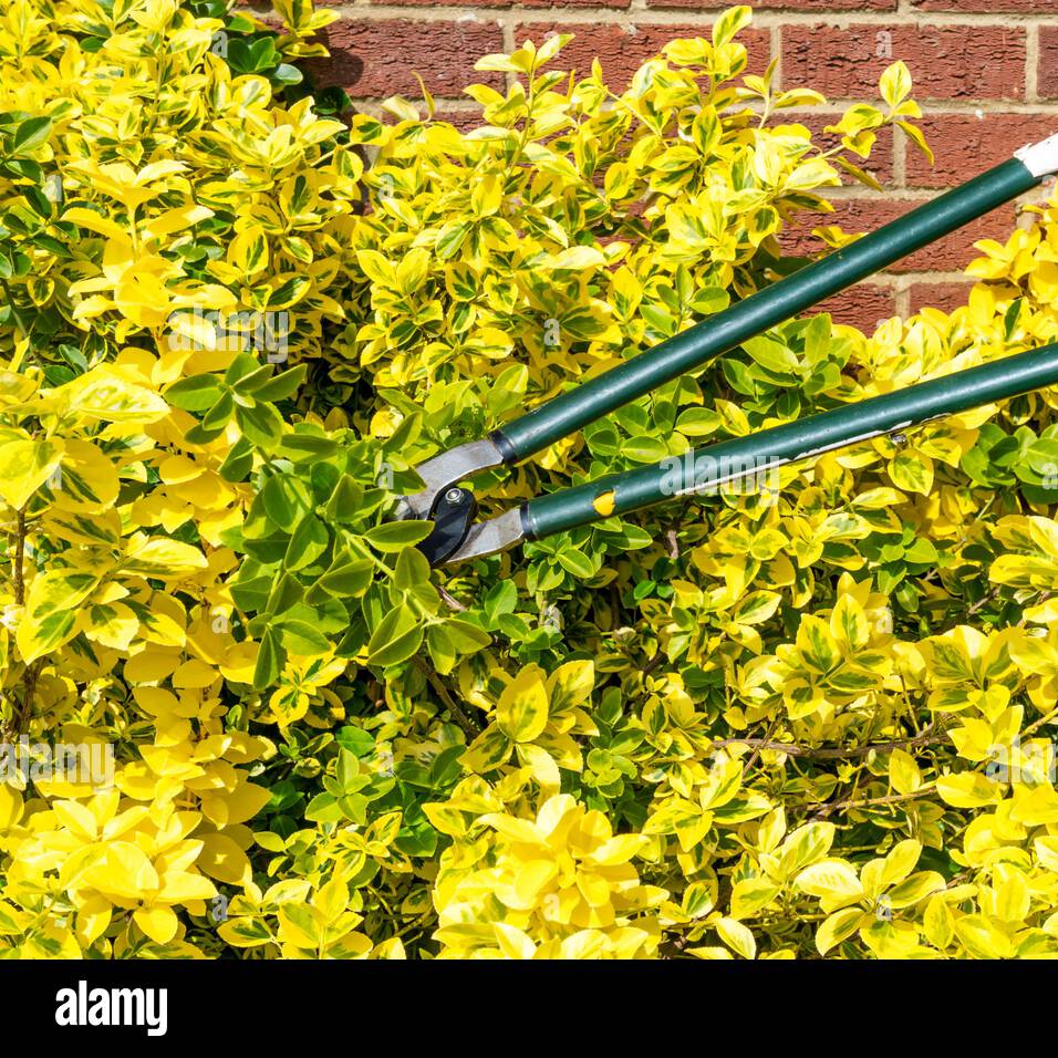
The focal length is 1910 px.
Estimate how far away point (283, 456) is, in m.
1.122
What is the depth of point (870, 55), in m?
1.569
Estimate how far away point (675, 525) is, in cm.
139.4
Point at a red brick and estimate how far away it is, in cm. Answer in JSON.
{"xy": [631, 44], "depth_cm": 155.3}
